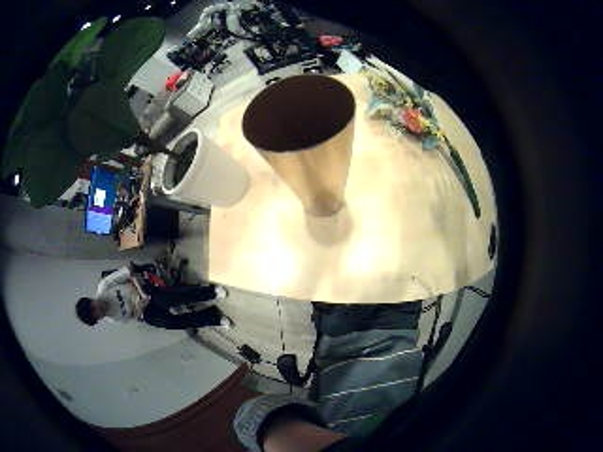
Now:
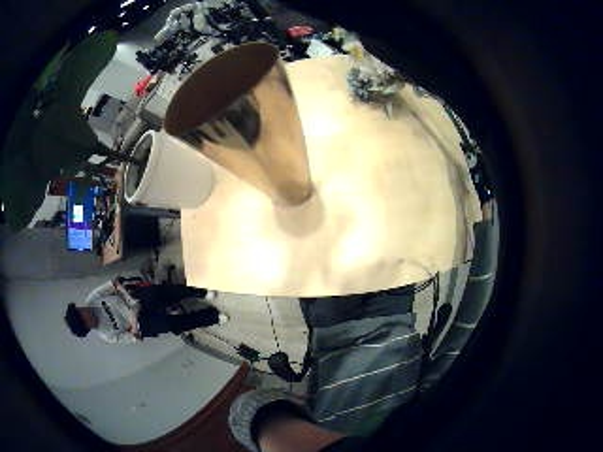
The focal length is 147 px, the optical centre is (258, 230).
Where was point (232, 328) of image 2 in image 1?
[238, 328]
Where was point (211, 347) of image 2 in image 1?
[214, 343]
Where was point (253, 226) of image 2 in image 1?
[282, 231]
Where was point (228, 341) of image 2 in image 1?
[232, 340]
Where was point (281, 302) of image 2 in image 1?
[292, 308]
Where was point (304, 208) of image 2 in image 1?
[333, 219]
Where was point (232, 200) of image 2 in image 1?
[264, 204]
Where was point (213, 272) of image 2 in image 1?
[234, 270]
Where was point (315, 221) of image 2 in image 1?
[342, 232]
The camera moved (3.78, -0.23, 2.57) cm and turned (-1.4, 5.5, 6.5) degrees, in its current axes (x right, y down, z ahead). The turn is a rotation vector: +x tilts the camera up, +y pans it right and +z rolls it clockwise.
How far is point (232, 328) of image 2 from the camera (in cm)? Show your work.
Match in image 1: (238, 328)
Lens distortion: too large to triangulate
Depth ≈ 117.6 cm
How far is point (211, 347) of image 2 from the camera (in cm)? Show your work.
Match in image 1: (214, 343)
Lens distortion: too large to triangulate
Depth ≈ 134.1 cm
